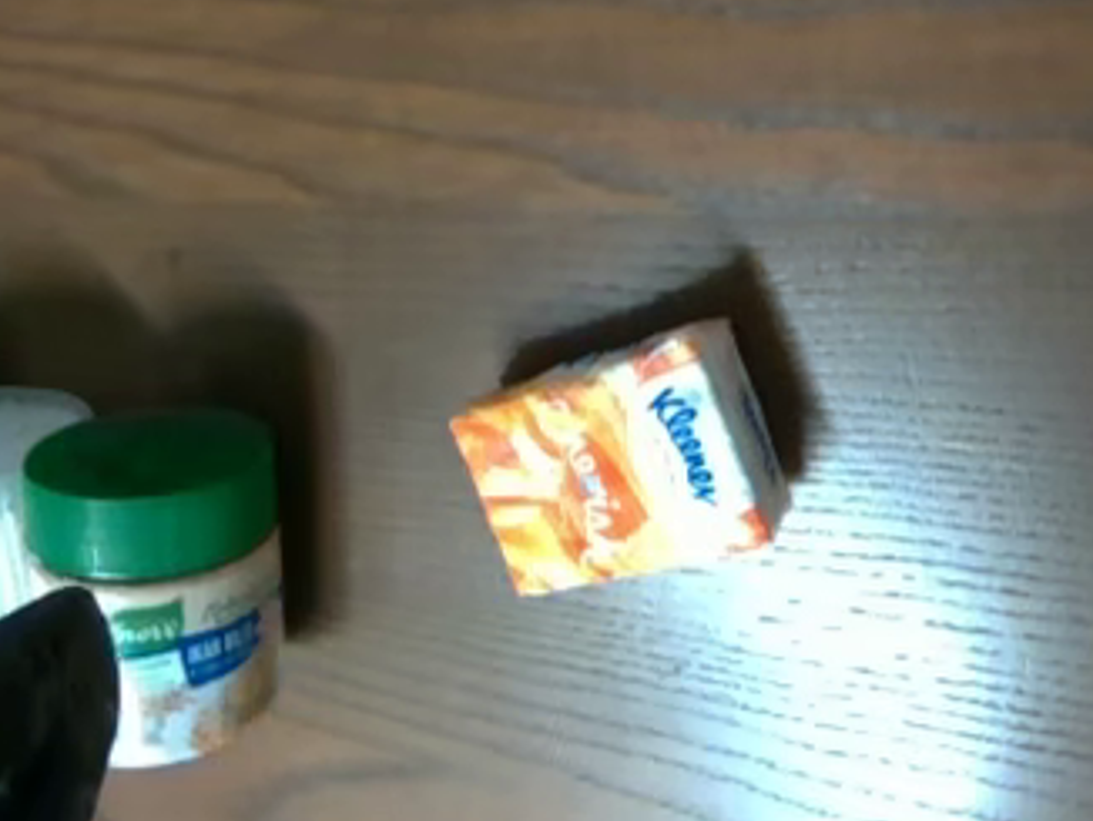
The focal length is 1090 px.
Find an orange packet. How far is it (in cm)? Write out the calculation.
Position in the image: (621, 450)
Opposite edges: (586, 364), (657, 569)
Size in the image = sqrt((657 - 586)^2 + (569 - 364)^2) = 217 px
Physical size: about 5.1 cm
Distance from the camera = focal length * physical size / size in the image = 1090 * 5.1 / 217 = 25.6 cm
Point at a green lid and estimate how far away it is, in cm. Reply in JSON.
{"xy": [152, 484], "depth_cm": 28.4}
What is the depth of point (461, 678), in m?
0.329
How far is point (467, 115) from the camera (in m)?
0.284
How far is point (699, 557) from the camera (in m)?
0.252
